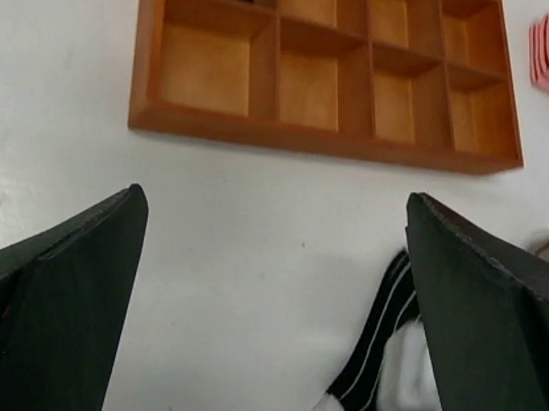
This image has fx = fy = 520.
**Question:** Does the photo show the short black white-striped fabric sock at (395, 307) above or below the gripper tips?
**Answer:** The short black white-striped fabric sock at (395, 307) appears below the gripper tips in the photo.

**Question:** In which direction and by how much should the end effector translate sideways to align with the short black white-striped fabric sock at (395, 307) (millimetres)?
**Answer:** 85 mm right.

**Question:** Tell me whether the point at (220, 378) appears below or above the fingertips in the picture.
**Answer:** The point at (220, 378) appears below the fingertips in the picture.

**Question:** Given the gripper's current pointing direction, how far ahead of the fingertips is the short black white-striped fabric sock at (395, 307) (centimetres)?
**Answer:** That'd be 7.8 cm.

